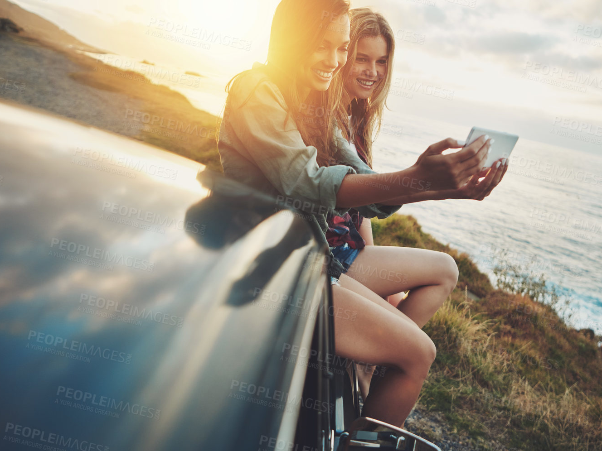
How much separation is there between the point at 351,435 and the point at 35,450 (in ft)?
2.00

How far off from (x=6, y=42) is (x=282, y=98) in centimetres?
1277

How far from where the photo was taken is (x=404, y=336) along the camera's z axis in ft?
4.25

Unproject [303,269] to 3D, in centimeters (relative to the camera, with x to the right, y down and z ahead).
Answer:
(1, 12, 110)

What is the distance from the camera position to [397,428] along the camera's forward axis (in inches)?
34.0

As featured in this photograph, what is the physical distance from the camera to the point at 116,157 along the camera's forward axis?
145 centimetres

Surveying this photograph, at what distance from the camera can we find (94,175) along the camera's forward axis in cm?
117

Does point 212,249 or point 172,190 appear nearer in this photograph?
point 212,249

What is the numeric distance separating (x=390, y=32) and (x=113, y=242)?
7.41ft

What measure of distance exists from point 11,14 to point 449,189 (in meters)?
23.4

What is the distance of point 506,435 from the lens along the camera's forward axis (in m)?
3.50

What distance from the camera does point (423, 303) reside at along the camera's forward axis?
193 centimetres

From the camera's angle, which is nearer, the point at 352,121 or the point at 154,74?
the point at 352,121

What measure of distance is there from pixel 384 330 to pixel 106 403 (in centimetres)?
93

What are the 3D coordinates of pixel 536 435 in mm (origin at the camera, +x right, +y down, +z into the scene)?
(2232, 1987, 3542)

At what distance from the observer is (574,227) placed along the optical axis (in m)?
29.4

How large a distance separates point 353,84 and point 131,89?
616 cm

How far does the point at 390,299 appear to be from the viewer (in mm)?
2000

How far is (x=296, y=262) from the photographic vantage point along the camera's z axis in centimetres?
111

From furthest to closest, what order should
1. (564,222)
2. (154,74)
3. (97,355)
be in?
(564,222) > (154,74) > (97,355)

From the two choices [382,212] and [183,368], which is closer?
[183,368]

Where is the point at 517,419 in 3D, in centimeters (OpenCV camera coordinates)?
(217, 193, 375)

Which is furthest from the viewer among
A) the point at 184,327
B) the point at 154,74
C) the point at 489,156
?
the point at 154,74
